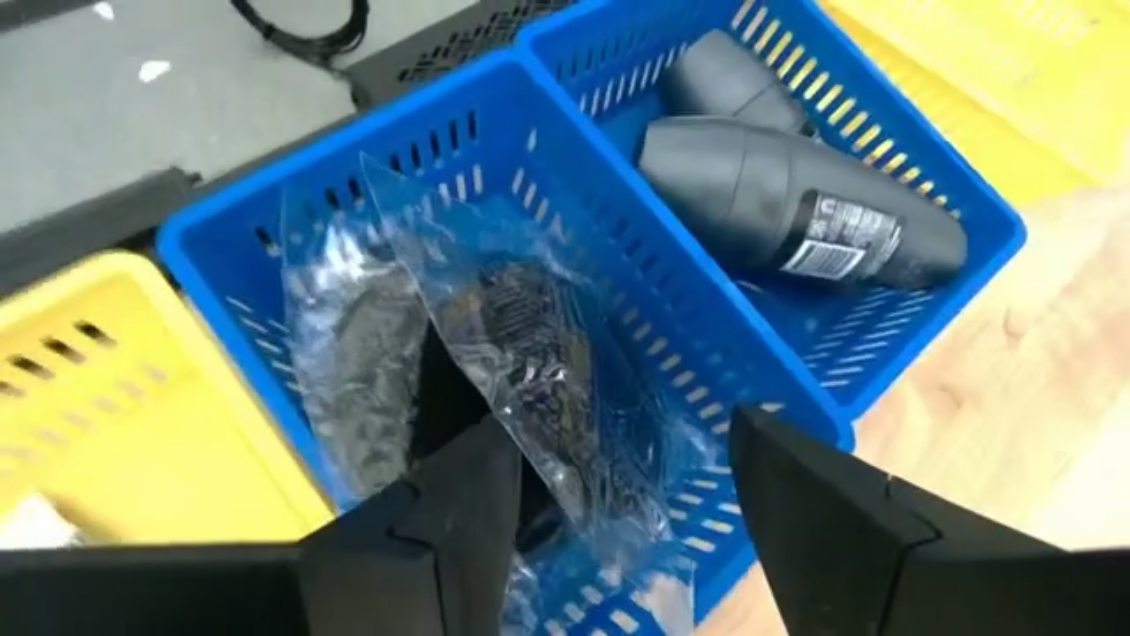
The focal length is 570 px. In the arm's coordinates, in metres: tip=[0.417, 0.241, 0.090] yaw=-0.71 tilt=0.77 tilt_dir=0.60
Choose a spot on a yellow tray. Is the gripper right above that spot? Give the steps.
Yellow tray: pixel (138, 439)
Spot straight below the gripper: (580, 452)
Offset right in the image ≈ -0.119 m
Offset up in the image ≈ 0.008 m
Image right, in the arm's axes = (cos(yaw), sin(yaw)) = (cos(-0.71), sin(-0.71)) = (0.758, -0.652)
Image up, in the arm's axes = (-sin(yaw), cos(yaw)) = (0.652, 0.758)
Move = offset right × image right + offset up × image up = -0.119 × (0.758, -0.652) + 0.008 × (0.652, 0.758) = (-0.085, 0.084) m
Target = tip + move = (0.417, 0.241) + (-0.085, 0.084) = (0.332, 0.325) m
Distance to move = √((-0.085)² + 0.084²) = 0.120 m
Lined up (within 0.02 m)? 0.120 ≥ 0.02, so no
